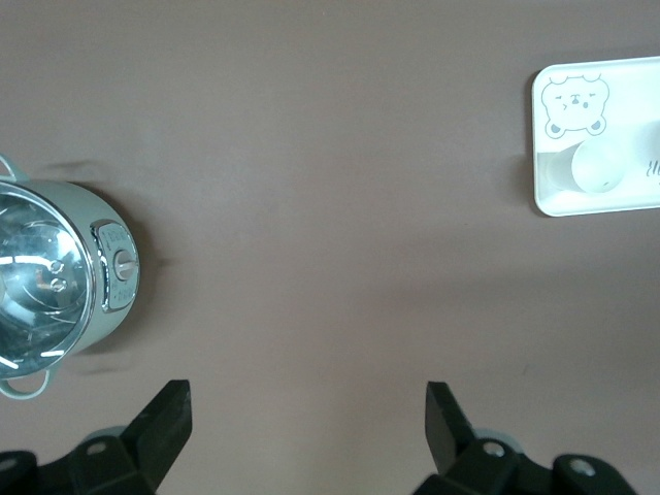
**What's the distance to the cup at x=597, y=168 from the camera position?**
roughly 525 millimeters

**Based on this photo, what's the distance between the tray at x=629, y=103 and the cup at x=597, y=168?**
roughly 165 millimeters

**What distance separates the tray at x=629, y=103 from the camera?**
roughly 597 millimeters

**In this picture, how far from the camera is the spot at x=158, y=472?**
roughly 124 millimeters

**i need the depth for the spot at x=102, y=389**
roughly 627 millimeters

**Give me the range from the camera to the spot at x=288, y=108.**
roughly 584 millimeters

**Could you estimate how far the spot at x=644, y=25 is from the camera?**
roughly 587 millimeters

**Hey, which is nearer the camera, the spot at x=444, y=99 or the spot at x=563, y=459?**
the spot at x=563, y=459

